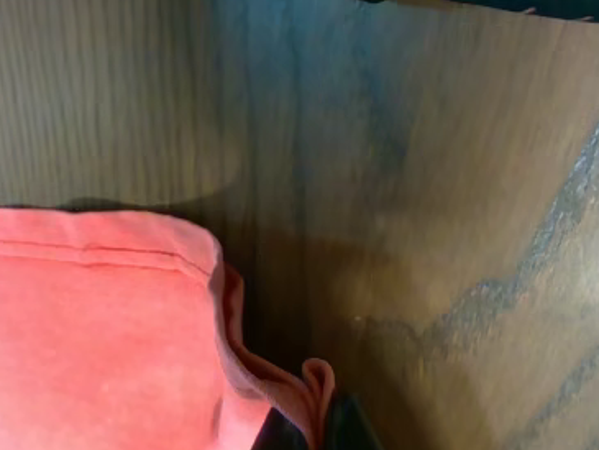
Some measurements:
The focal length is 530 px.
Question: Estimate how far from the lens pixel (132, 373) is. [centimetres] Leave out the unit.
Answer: 19.8

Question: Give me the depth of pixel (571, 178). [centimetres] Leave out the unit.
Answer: 10.8

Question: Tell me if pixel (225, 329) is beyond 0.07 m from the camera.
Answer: Yep.

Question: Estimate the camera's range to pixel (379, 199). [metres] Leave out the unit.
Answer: 0.128

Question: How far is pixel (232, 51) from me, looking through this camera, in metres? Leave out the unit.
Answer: 0.132

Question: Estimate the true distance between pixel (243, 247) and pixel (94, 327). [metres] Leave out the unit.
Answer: 0.081

